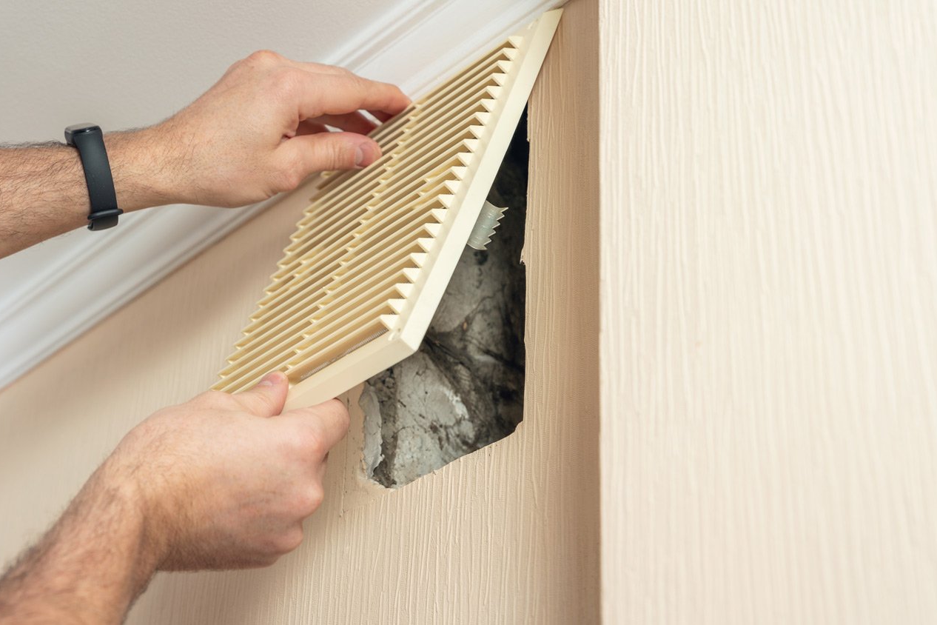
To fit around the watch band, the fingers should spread 15mm.
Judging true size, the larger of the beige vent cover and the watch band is the beige vent cover.
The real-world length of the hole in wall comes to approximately 212mm.
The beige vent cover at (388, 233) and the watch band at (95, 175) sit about 184mm from each other.
